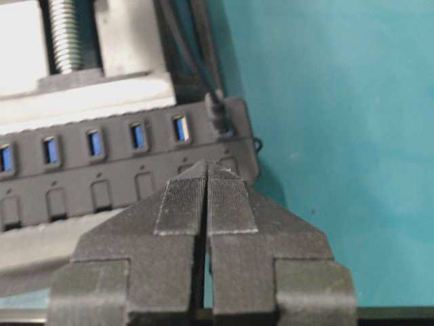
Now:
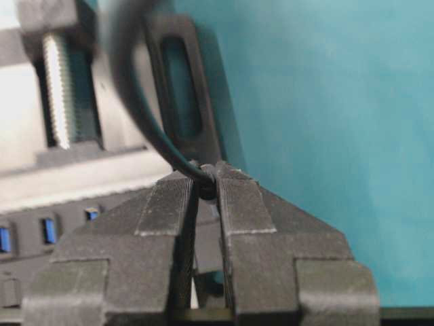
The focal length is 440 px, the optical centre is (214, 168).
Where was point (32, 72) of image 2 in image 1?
[34, 5]
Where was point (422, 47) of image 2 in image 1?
out of view
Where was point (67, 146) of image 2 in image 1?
[69, 73]
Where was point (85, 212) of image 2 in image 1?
[88, 136]
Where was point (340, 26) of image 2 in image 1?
out of view
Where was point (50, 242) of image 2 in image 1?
[52, 161]
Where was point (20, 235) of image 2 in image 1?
[21, 155]
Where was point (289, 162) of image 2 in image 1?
[289, 104]
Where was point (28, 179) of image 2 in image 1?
[30, 102]
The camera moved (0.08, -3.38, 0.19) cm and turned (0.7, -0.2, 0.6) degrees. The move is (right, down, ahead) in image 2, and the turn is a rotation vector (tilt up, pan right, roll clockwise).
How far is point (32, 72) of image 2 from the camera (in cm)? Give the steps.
In image 1: (34, 5)
Lens distortion: small
Without the rotation = (34, 5) rotated by (-0.7, 0.2, -0.6) degrees = (35, 13)
Shift in y = 13 - 72 = -59 px
Pixels from centre = 13 - 168 = -155 px
Depth = (focal length · move down - pixels from centre · move ahead) / shift = (440 · (-3.38) - (-155) · 0.19) / (-59) = (-1487.2 - (-29.45)) / (-59) = -1457.75 / (-59) = 24.7 cm
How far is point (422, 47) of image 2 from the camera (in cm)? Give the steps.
In image 1: out of view, so can't triangulate
Depth ≈ 29.4 cm
